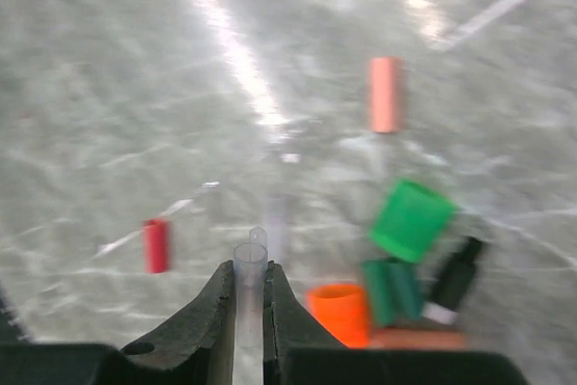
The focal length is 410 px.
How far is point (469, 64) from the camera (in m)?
0.163
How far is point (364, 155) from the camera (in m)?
0.187
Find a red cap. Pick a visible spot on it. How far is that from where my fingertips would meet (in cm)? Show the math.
Where the fingertips would meet: pixel (250, 272), depth ≈ 14.9 cm
Red cap: pixel (157, 234), depth ≈ 23.3 cm
Forward = object depth - fingertip depth = 23.3 - 14.9 = 8.4 cm
Right of the fingertips ≈ -5.6 cm
Down from the fingertips ≈ -1.2 cm
Distance = √(forward² + right² + down²) = √(8.4² + (-5.6)² + (-1.2)²) = 10.2 cm
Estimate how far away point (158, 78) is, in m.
0.213
